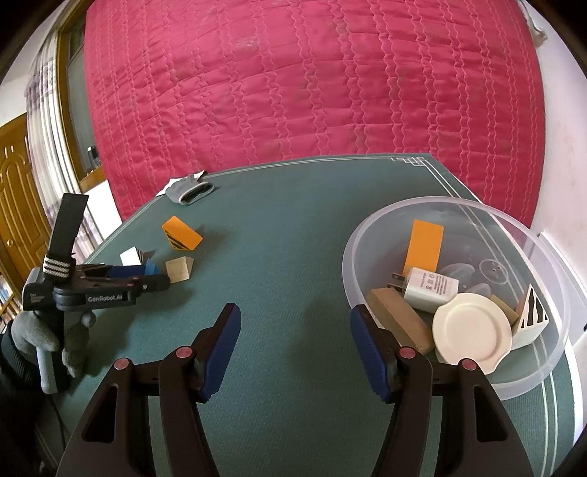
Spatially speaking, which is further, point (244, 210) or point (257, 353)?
point (244, 210)

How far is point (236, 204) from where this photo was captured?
1.271ft

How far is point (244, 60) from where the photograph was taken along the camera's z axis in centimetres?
42.5

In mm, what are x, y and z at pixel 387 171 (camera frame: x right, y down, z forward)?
(182, -150, 398)

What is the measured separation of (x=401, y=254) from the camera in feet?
0.680

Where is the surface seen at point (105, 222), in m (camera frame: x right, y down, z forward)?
(-1.555, -0.218, 1.378)

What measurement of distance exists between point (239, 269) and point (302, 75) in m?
0.495

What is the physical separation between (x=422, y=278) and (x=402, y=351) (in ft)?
0.330

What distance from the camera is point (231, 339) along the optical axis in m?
0.098

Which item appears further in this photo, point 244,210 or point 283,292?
point 244,210

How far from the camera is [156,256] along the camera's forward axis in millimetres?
302

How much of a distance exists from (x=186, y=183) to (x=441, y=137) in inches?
26.60

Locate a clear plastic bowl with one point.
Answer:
(550,367)

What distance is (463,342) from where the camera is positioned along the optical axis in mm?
105

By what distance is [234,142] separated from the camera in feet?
1.870

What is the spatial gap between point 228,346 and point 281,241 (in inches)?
7.31

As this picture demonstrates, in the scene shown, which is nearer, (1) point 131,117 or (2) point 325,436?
(2) point 325,436

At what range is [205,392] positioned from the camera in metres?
0.061
